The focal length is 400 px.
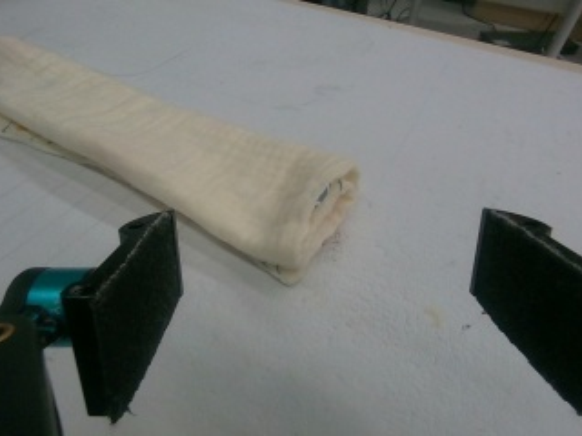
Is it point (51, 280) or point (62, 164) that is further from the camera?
point (62, 164)

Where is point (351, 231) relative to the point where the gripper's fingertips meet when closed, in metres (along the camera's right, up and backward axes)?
(0.024, -0.001, -0.092)

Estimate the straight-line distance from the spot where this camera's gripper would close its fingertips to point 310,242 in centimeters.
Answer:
6.0

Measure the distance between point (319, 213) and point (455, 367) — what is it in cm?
8.3

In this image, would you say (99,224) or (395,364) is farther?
(99,224)

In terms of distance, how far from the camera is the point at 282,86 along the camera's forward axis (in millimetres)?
307

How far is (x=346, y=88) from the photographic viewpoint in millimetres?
310

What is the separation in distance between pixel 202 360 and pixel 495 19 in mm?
2616

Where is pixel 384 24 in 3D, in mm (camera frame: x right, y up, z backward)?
(98, 202, -411)

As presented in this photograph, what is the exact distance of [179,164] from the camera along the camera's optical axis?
0.674 ft

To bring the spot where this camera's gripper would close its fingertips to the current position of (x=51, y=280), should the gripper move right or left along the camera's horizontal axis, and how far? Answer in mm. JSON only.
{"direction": "left", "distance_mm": 52}

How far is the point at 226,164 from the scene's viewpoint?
0.697 ft

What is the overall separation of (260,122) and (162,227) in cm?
19.2

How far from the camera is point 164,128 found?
0.23 meters

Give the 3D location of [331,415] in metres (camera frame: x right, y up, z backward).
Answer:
(0.015, -0.071, -0.142)

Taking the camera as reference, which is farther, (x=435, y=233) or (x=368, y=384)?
(x=435, y=233)

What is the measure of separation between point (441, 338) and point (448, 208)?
0.270 ft

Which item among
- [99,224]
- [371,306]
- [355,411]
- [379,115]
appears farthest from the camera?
[379,115]

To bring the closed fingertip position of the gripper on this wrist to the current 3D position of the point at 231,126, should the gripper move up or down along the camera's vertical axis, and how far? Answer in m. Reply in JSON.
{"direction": "up", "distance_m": 0.060}

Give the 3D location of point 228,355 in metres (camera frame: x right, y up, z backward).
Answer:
(-0.025, -0.054, -0.156)

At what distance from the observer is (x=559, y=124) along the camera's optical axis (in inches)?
11.31

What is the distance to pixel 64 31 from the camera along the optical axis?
364 millimetres

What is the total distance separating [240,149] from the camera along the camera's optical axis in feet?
0.72

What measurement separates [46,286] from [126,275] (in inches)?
0.59

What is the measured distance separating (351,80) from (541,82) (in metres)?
0.16

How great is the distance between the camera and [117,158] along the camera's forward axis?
0.658 feet

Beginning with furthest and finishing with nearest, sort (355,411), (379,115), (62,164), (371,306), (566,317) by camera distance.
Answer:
1. (379,115)
2. (62,164)
3. (371,306)
4. (355,411)
5. (566,317)
